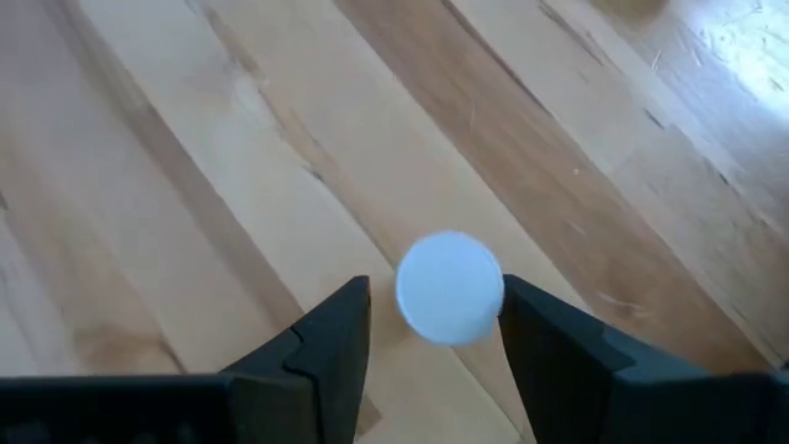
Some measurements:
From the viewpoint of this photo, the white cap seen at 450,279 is 9.5 cm away.
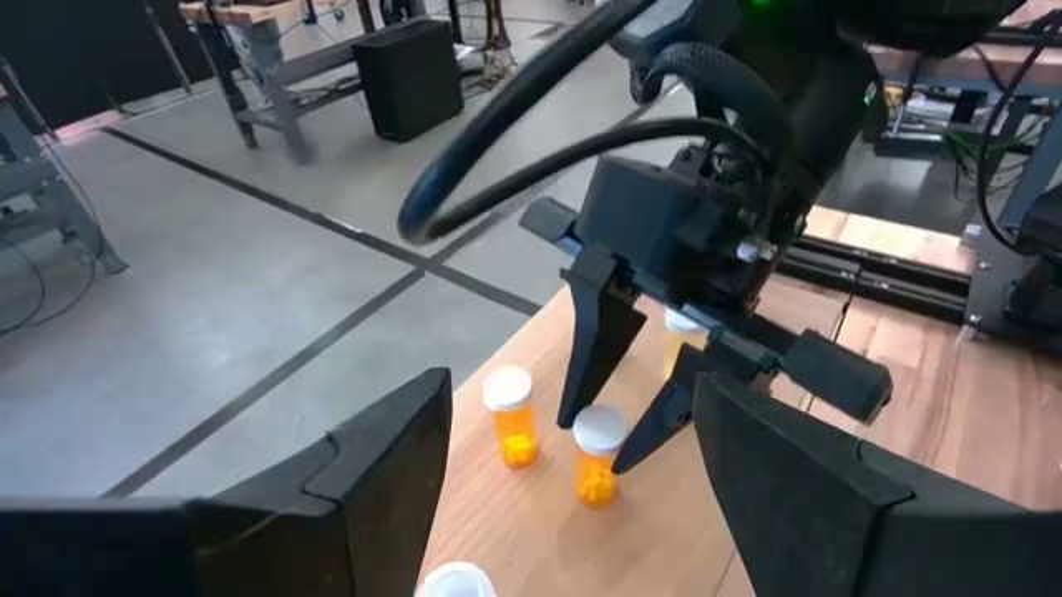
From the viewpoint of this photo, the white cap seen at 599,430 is 26.1 cm away.
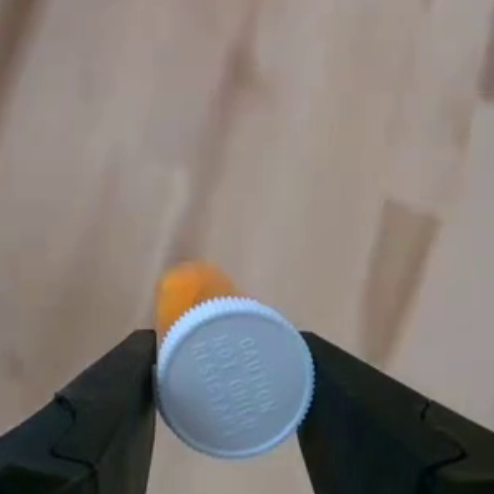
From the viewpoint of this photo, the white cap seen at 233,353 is 8.9 cm away.
